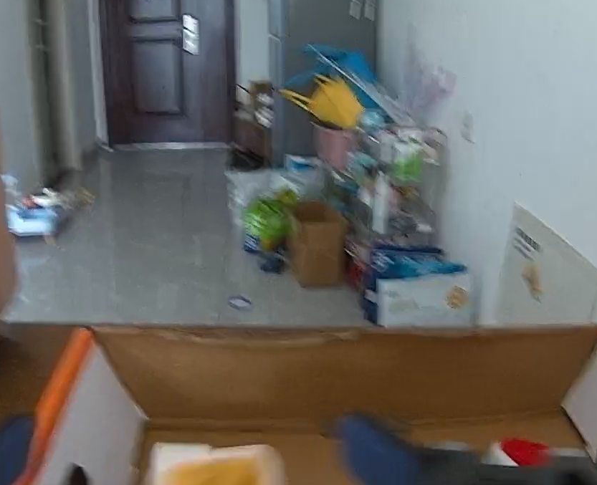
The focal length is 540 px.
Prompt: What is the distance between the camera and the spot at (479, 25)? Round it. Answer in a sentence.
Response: The spot at (479, 25) sits 152 cm from the camera.

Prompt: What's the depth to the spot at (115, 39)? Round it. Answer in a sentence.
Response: The camera is separated from the spot at (115, 39) by 415 cm.

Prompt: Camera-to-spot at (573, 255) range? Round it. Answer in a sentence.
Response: The spot at (573, 255) has a depth from the camera of 108 cm.

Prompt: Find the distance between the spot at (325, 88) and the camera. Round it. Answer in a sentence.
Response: The distance between the lens and the spot at (325, 88) is 250 cm.

